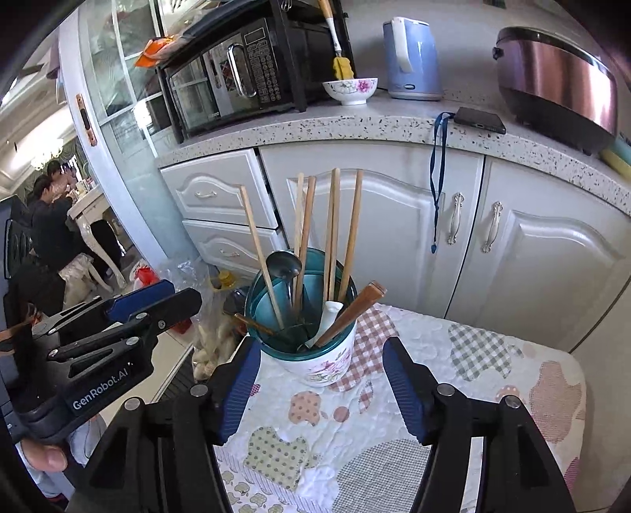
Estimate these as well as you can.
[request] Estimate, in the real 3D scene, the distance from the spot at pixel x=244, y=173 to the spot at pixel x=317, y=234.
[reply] Approximately 22.9 centimeters.
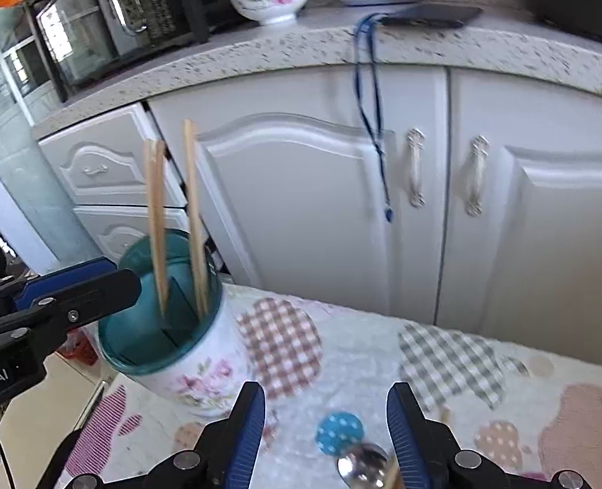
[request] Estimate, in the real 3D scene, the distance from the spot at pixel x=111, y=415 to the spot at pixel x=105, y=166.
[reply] Approximately 51.0 centimeters.
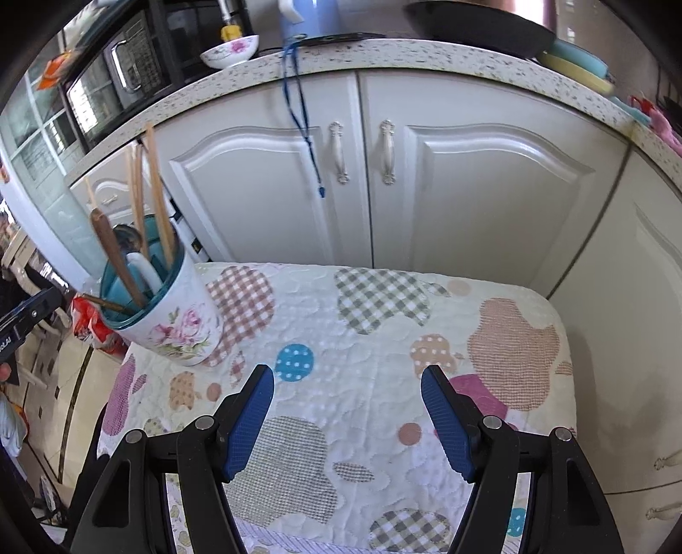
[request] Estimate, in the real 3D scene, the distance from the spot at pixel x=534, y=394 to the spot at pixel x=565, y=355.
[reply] Approximately 7.0 centimeters.
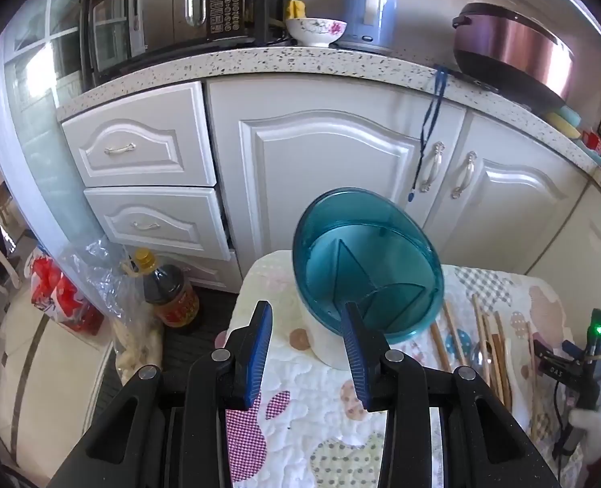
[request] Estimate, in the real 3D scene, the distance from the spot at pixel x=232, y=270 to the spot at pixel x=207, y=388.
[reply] Approximately 67.0 centimeters.
